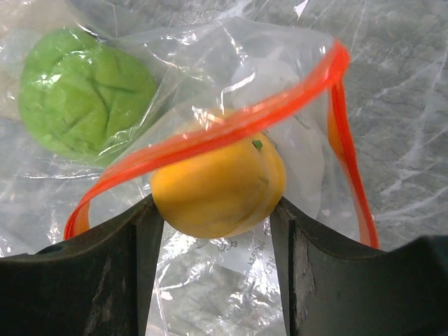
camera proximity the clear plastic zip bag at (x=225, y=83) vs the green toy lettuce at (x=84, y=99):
the green toy lettuce
